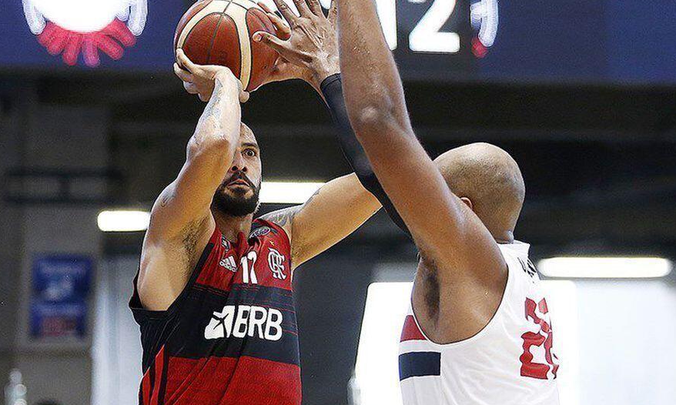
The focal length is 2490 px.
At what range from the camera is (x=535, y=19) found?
59.0 ft

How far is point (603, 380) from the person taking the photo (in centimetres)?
4663

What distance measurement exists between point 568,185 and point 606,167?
4.46 ft

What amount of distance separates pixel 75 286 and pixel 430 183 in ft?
73.3

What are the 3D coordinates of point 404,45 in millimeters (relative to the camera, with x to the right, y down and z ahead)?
(437, -1034, 16342)

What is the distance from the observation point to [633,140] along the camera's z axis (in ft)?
93.2

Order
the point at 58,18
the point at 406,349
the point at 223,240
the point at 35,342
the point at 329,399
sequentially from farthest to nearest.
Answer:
the point at 329,399
the point at 35,342
the point at 58,18
the point at 223,240
the point at 406,349

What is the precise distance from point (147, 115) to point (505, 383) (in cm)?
2238

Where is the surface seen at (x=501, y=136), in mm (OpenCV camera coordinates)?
(1807, -727, 27504)

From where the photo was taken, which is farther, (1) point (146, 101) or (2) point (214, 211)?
(1) point (146, 101)

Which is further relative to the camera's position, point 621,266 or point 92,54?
point 621,266

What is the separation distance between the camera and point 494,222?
5.76m

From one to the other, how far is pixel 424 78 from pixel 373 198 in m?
8.14

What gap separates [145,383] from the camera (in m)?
7.75

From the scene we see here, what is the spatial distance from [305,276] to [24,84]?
14057 millimetres

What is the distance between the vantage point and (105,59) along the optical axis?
16.7 meters

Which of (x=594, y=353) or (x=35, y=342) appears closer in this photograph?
(x=35, y=342)

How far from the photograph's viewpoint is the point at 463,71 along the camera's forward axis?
17004 millimetres

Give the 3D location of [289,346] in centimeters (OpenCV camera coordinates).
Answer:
(-16, 46, 794)

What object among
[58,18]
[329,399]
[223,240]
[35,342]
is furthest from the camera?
[329,399]

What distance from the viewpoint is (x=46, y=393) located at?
89.1 ft

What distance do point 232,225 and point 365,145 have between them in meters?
2.90

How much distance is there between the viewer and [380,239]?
42014mm
